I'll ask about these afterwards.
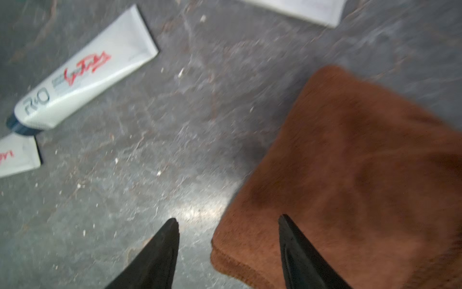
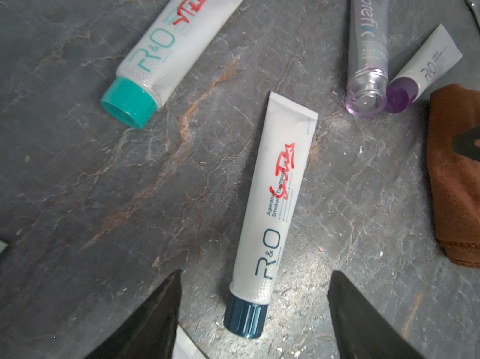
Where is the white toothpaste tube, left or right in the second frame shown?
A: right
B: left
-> A
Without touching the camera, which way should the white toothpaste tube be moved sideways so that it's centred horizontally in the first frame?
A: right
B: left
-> A
